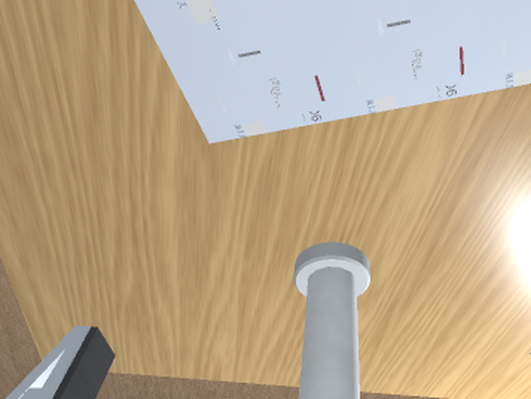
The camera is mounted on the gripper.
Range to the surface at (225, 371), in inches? Around 29.2 in.
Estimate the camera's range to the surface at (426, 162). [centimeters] Around 41.9 cm.
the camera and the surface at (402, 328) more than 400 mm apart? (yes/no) Yes.
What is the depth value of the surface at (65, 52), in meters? Around 0.398 m.
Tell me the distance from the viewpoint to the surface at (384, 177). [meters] Around 0.439 m.
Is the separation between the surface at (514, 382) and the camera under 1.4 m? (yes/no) Yes.
